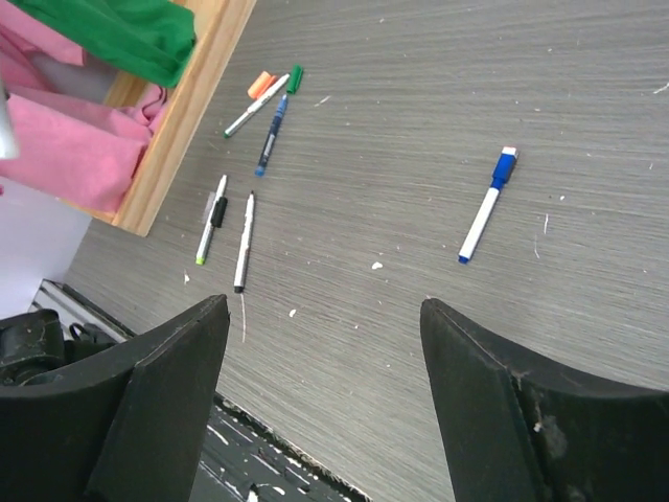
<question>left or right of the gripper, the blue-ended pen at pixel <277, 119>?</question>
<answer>left</answer>
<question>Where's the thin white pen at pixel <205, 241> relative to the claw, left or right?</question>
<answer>left</answer>
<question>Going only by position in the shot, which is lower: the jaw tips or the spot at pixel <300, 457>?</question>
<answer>the spot at pixel <300, 457></answer>
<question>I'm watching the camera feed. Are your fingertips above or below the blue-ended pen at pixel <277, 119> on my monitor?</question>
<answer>below</answer>
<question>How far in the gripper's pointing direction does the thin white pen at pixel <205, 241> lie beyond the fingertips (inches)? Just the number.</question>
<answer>11.0</answer>
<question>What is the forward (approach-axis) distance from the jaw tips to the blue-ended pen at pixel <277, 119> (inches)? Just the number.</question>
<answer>16.0</answer>
